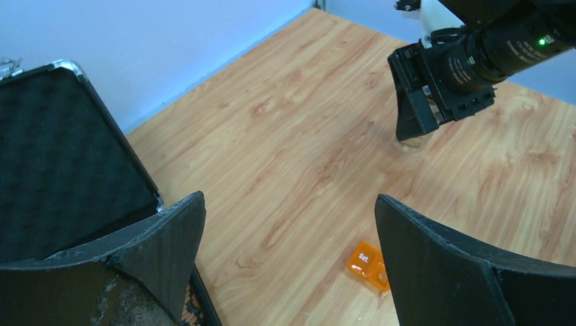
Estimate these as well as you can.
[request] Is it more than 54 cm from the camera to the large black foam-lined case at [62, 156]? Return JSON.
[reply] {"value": false}
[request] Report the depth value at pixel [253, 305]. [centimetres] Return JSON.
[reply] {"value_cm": 36.3}
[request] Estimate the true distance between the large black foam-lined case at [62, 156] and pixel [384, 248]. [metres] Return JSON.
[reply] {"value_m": 0.376}
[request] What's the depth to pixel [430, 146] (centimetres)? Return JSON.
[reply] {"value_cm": 49.2}
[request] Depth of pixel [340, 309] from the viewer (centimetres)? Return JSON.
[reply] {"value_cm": 35.6}
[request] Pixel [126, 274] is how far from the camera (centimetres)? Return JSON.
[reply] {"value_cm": 7.7}
